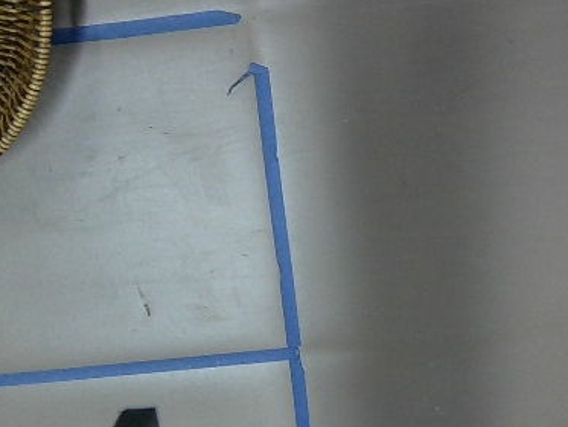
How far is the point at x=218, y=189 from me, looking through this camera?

~47.6 cm

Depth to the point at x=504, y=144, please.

~45.8 cm

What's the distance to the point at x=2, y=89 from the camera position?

~45.5 cm

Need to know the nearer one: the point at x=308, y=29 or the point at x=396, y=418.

The point at x=308, y=29

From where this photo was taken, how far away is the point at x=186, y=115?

~46.3 cm

